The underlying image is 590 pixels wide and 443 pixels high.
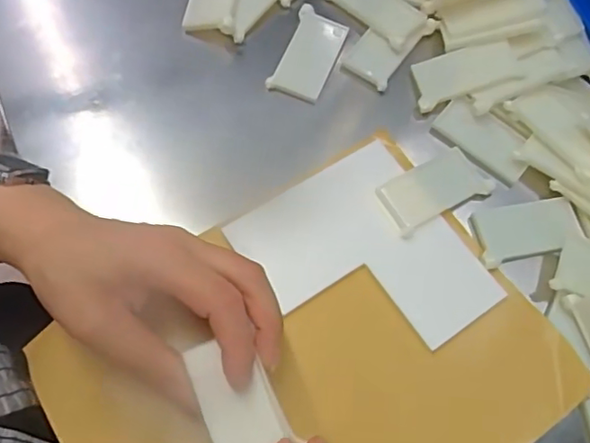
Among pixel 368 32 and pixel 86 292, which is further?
pixel 368 32

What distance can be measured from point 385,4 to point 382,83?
0.230 feet

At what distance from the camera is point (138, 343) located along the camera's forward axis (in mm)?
277

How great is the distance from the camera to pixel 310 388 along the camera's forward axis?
0.323 meters

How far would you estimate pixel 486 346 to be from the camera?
33.3 centimetres

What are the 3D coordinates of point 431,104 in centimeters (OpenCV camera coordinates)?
(9.6, -8.2, 40.1)

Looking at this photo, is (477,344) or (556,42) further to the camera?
(556,42)

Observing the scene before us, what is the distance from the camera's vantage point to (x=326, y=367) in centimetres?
32.8

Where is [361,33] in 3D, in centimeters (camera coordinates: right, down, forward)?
(5.0, -14.0, 42.7)

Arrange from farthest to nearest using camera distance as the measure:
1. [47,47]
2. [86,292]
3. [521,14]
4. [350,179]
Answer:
[47,47] > [521,14] > [350,179] > [86,292]

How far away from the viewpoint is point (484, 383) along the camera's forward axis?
323 mm

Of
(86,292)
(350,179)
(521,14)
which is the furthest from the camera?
(521,14)

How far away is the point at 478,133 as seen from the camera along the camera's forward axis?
39.4 centimetres

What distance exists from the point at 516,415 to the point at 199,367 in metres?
0.180

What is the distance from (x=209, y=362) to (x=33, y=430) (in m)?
0.182

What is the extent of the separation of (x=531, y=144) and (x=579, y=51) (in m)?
0.088

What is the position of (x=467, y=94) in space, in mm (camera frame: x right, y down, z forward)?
(122, -90, 400)

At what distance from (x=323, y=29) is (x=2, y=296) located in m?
0.356

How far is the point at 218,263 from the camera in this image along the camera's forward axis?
0.278m

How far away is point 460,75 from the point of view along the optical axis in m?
0.404

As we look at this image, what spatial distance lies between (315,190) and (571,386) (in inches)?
7.56

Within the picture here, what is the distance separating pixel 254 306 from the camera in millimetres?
280
